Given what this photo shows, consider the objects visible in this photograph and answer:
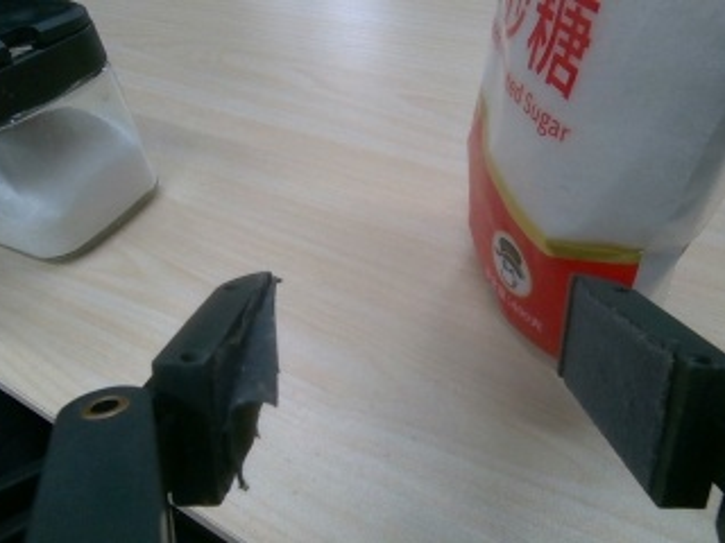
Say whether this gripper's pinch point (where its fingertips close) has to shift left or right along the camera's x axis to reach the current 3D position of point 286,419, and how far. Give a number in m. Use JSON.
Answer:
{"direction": "left", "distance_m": 0.036}

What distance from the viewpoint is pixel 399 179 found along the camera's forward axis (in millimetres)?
252

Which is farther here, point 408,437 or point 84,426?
point 408,437

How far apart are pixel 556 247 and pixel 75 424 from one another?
0.114 m

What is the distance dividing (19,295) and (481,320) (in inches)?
7.62

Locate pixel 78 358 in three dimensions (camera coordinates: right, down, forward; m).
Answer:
(-0.107, 0.033, 0.187)

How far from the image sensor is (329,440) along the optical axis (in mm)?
159

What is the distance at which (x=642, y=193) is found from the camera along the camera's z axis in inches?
4.18

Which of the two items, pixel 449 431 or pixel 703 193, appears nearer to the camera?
pixel 703 193

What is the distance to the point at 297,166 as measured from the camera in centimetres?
26.4

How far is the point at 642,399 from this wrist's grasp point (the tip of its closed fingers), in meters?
0.051

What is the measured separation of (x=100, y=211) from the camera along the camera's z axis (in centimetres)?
22.3

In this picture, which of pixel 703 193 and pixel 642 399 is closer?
pixel 642 399

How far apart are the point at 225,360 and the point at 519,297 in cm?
11.2

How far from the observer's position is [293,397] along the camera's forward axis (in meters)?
0.170

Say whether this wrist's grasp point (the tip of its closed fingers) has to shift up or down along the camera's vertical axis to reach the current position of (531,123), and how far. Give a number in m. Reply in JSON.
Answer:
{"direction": "up", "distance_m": 0.043}

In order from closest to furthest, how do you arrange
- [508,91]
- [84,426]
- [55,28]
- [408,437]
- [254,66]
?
[84,426], [508,91], [408,437], [55,28], [254,66]

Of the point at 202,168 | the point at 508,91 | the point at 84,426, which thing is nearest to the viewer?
the point at 84,426

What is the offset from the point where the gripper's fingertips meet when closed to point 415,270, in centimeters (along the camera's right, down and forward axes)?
(1.1, -0.7, 9.5)

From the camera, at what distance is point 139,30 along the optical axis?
0.410 m

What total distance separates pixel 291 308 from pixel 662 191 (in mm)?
136

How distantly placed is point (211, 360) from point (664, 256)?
110mm

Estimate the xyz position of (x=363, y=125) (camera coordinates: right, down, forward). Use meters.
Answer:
(0.001, -0.086, 0.290)

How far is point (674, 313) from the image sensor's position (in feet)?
0.618

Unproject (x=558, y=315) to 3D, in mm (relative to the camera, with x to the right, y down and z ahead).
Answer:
(58, 13, 145)

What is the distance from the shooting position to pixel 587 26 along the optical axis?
0.097 metres

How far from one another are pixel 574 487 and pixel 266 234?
159mm
